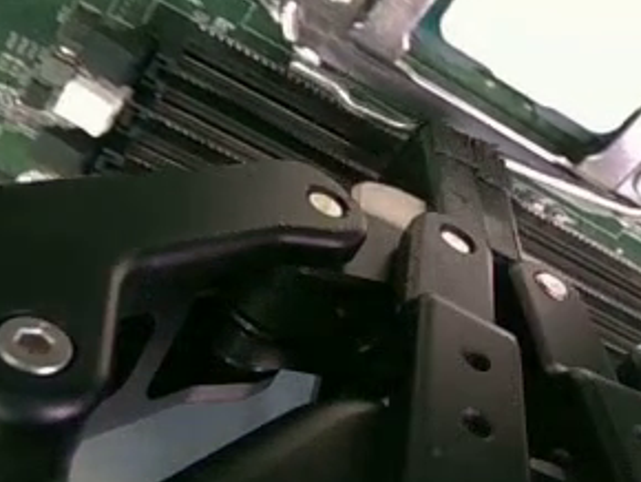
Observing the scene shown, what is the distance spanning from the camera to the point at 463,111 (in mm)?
152

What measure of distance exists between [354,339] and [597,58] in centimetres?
6.5

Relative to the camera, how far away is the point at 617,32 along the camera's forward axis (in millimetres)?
139

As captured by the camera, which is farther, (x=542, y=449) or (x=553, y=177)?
(x=553, y=177)

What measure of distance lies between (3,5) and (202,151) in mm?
40

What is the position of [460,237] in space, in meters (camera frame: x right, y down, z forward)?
(0.020, -0.001, 0.124)

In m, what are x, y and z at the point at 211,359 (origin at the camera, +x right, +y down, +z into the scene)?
(-0.013, 0.015, 0.110)

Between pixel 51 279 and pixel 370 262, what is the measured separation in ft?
0.154

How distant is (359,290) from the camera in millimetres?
114

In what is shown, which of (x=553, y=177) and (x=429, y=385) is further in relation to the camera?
(x=553, y=177)

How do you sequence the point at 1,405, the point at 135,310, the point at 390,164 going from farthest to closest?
the point at 390,164 → the point at 135,310 → the point at 1,405

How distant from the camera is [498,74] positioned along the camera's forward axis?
14.4cm

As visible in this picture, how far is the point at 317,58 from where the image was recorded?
0.147 metres

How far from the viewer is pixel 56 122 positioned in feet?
0.526

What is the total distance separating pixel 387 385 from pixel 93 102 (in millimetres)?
71

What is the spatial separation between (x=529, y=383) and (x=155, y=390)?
4.6 centimetres

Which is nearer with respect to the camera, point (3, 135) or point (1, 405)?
point (1, 405)

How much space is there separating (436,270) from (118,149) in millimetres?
68

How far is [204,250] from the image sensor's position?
97 millimetres

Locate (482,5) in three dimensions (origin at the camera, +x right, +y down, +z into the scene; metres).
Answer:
(0.026, -0.037, 0.137)

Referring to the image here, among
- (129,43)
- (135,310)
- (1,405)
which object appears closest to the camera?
(1,405)

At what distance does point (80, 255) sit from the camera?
0.086 meters

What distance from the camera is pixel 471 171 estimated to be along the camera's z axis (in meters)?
0.147
